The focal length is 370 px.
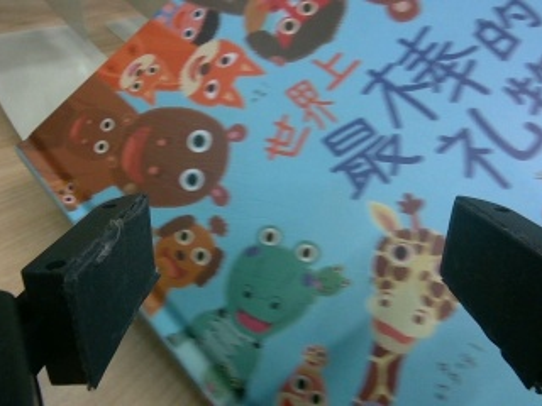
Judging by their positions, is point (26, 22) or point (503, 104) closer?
point (503, 104)

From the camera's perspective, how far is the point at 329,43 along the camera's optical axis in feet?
0.526

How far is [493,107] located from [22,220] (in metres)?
0.217

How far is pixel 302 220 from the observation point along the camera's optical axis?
0.146 m

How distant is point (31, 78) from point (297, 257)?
0.229 m

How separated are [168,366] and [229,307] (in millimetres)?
36

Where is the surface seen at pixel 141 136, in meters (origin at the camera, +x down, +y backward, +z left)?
(-0.031, -0.167, 0.059)

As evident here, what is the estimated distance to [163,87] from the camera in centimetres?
17.0

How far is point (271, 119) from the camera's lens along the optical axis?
157mm

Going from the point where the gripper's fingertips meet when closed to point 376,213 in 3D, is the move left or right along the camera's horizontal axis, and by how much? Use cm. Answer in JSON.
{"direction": "right", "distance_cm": 3.3}

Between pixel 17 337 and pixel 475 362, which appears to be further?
pixel 475 362

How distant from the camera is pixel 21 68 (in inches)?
9.91

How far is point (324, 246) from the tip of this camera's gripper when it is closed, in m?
0.033

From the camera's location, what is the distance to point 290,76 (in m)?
0.160

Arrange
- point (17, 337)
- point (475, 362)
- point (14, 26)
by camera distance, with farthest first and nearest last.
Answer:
point (14, 26) → point (475, 362) → point (17, 337)

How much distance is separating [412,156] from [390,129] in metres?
0.014

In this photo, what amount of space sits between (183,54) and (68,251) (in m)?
0.132

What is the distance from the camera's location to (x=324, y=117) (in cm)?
15.4

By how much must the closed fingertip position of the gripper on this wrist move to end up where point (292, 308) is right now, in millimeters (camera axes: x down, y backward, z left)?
(33, -27, -1)

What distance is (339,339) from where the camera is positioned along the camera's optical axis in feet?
0.445

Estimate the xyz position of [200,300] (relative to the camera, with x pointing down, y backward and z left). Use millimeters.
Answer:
(39, -147, 28)

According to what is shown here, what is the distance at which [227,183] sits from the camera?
0.155 meters

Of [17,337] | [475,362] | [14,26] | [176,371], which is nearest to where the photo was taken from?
[17,337]

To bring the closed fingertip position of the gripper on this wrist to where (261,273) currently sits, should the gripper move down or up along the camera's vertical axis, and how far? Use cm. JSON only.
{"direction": "down", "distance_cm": 2.0}

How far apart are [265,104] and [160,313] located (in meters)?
0.098

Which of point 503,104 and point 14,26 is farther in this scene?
point 14,26

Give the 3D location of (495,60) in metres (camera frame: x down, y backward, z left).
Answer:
(-0.058, -0.150, -0.091)
